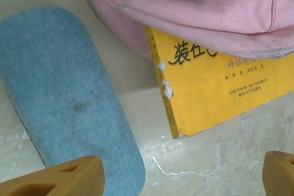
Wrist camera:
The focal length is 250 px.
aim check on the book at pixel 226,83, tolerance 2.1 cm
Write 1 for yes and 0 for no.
0
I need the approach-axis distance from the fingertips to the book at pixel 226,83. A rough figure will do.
The book at pixel 226,83: 0.10 m.
